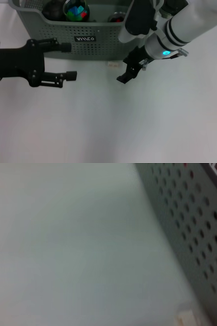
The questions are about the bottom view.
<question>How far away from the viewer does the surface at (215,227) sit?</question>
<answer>17.9 centimeters</answer>
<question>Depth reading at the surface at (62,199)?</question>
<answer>27.0 centimeters</answer>
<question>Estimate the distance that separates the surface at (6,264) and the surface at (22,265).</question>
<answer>1.3 centimeters</answer>
